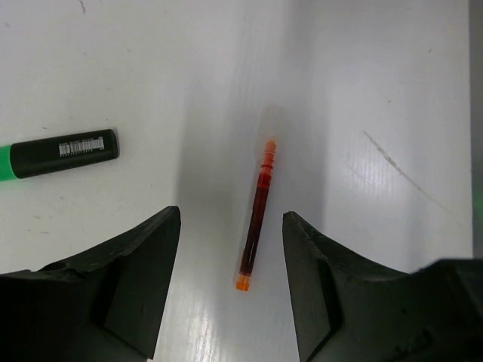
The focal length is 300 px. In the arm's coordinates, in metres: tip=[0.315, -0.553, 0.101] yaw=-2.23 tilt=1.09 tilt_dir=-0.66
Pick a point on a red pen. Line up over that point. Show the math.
Red pen: at (270, 146)
Where the gripper would land: (233, 226)
Offset right in the picture ~ 0.027 m
Offset up in the picture ~ 0.061 m
Picture right, in the arm's axes = (cos(yaw), sin(yaw)) = (cos(-2.23), sin(-2.23)) = (-0.612, -0.790)
Picture up, in the arm's axes = (-sin(yaw), cos(yaw)) = (0.790, -0.612)
Move = offset right * picture right + offset up * picture up = 0.027 * (-0.612, -0.790) + 0.061 * (0.790, -0.612) = (0.032, -0.059) m
Target = tip + move = (0.315, -0.553) + (0.032, -0.059) = (0.347, -0.612) m
Distance to move = sqrt(0.032**2 + (-0.059)**2) = 0.067 m
Lined up to begin with (within 0.02 m)? 0.067 >= 0.02, so no
